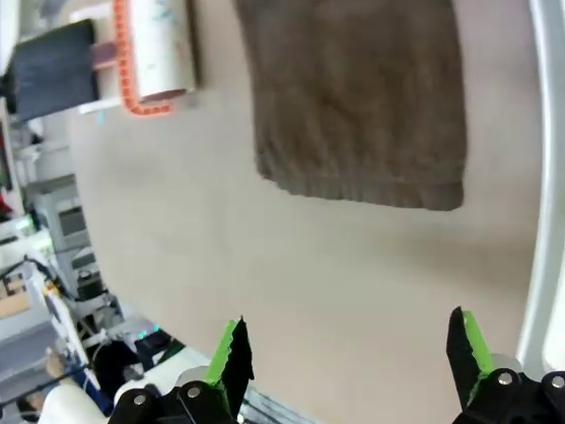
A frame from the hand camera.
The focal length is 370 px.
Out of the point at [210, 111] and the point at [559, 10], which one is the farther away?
the point at [210, 111]

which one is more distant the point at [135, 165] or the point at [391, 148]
the point at [135, 165]

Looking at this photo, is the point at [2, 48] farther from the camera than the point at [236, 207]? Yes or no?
yes

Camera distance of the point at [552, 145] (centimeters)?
approximately 13.8 centimetres

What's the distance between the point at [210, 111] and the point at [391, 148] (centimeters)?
approximately 18.2 centimetres

